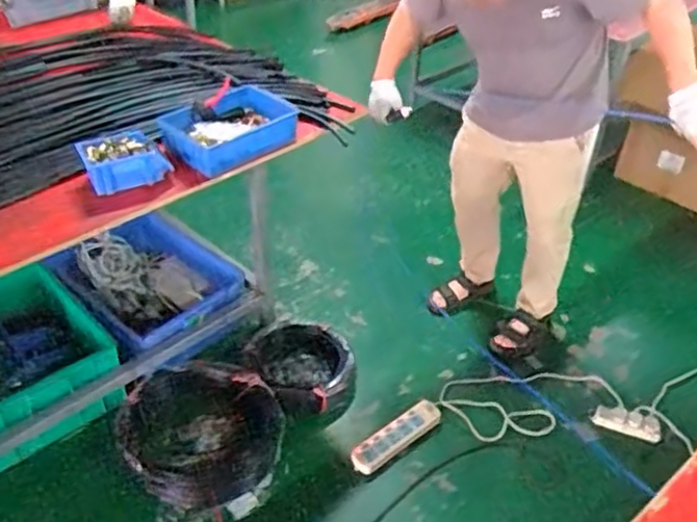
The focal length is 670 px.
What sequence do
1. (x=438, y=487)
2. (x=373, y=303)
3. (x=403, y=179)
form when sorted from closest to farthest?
(x=438, y=487), (x=373, y=303), (x=403, y=179)

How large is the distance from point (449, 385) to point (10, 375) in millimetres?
1287

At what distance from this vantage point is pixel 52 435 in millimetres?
1735

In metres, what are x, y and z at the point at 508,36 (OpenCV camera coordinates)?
(0.377, -0.529, 1.589)

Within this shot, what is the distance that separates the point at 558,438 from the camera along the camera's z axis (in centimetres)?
185.2

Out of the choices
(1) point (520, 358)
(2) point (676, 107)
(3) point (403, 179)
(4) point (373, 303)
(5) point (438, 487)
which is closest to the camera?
(2) point (676, 107)

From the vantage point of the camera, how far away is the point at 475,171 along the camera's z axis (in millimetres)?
1929

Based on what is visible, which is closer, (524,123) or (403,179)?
(524,123)

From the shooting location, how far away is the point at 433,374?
202.5cm

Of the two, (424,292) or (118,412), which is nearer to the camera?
(118,412)

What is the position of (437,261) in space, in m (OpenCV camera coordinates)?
(0.317, 0.002, 2.405)

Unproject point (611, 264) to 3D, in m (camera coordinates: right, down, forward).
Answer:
(0.982, 0.014, 2.518)

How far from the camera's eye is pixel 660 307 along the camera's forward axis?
91.59 inches

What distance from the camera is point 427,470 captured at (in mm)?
1778

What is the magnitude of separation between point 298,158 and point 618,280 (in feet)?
4.284

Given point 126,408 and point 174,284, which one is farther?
point 174,284

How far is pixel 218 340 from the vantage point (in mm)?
2008

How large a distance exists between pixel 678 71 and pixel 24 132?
158.2 centimetres

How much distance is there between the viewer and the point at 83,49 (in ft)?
6.641

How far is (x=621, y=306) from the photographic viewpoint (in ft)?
7.717

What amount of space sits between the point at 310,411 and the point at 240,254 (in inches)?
28.14

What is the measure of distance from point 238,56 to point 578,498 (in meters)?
1.476

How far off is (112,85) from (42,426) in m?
0.917
